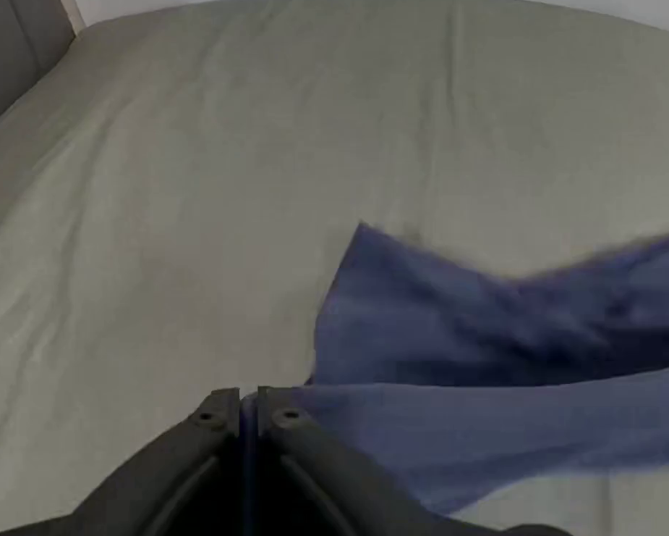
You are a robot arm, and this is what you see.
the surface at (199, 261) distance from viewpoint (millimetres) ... 283
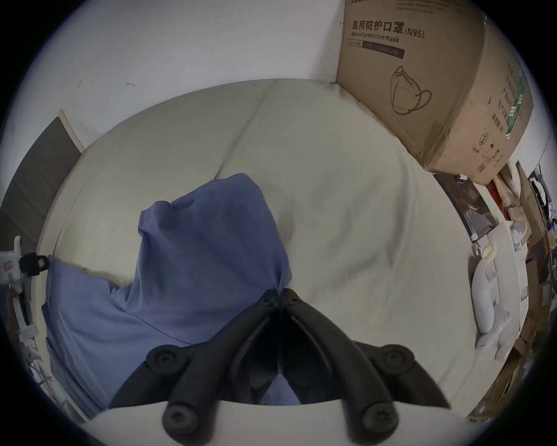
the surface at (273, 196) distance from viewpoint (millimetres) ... 186
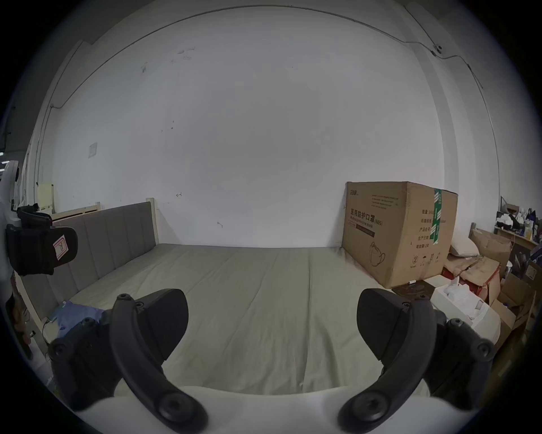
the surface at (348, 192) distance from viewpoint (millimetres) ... 1062
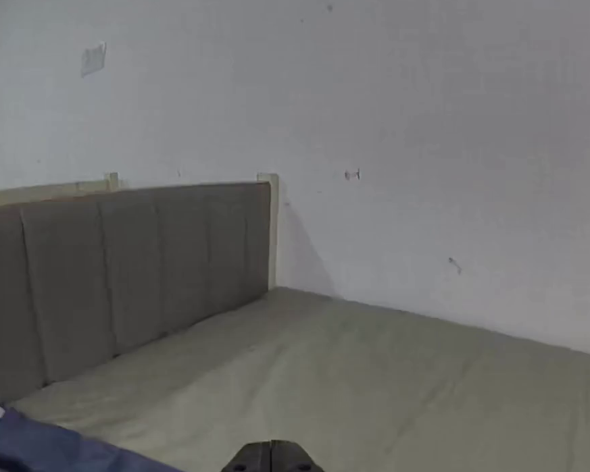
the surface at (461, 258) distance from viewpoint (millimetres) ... 1008
